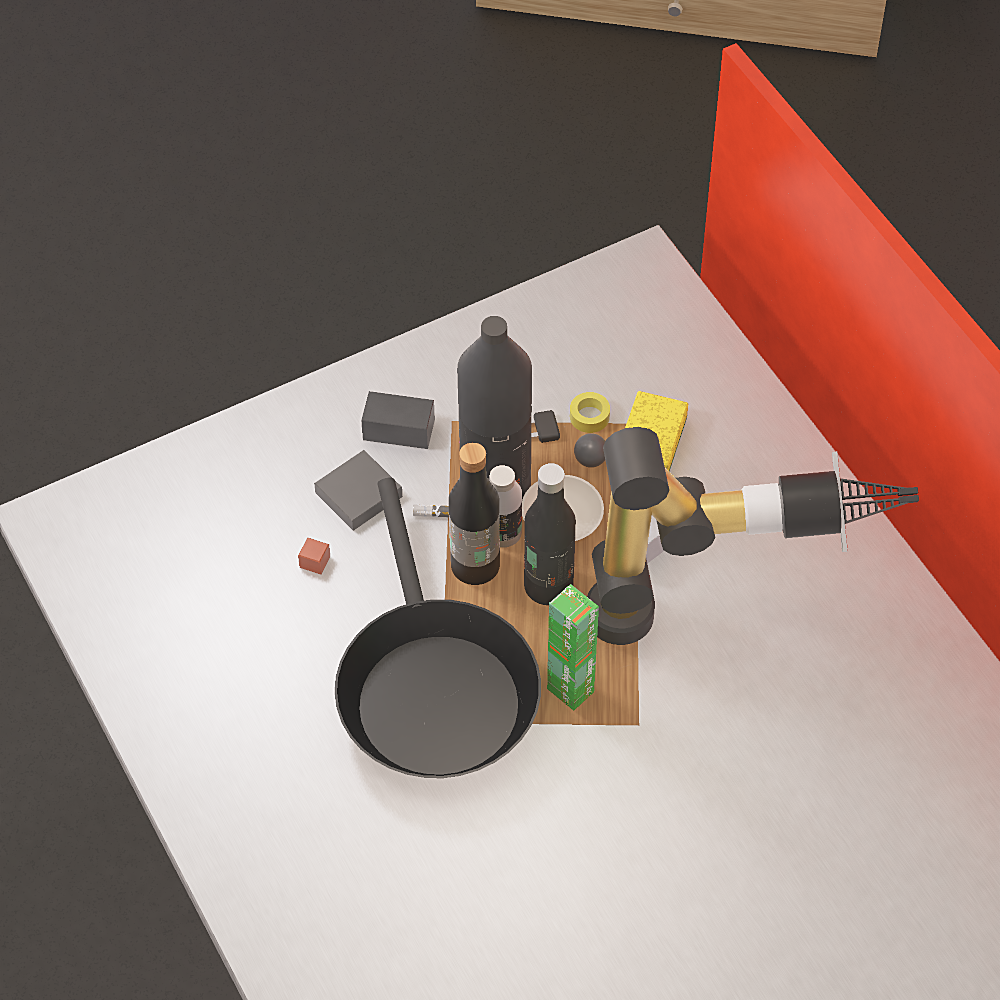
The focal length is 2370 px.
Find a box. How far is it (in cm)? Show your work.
Location: (354, 489)
Edges: (334, 511), (379, 465)
Size in pixels = √((379 − 334)² + (511 − 465)²) = 64 px
Physical size ≈ 8.4 cm
Depth = focal length × physical size / size in pixels = 2370 × 8.4 / 64 = 311.1 cm
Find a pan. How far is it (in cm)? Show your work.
Location: (435, 677)
Edges: (336, 704), (461, 602)
Size in pixels = √((461 − 336)² + (704 − 602)²) = 161 px
Physical size ≈ 19.8 cm
Depth = focal length × physical size / size in pixels = 2370 × 19.8 / 161 = 291.5 cm
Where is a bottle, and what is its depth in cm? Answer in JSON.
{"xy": [508, 504], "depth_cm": 283.8}
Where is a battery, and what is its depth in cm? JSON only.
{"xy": [431, 510], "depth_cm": 292.4}
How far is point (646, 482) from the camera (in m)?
2.564
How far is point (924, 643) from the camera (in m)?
2.827
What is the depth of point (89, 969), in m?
3.461
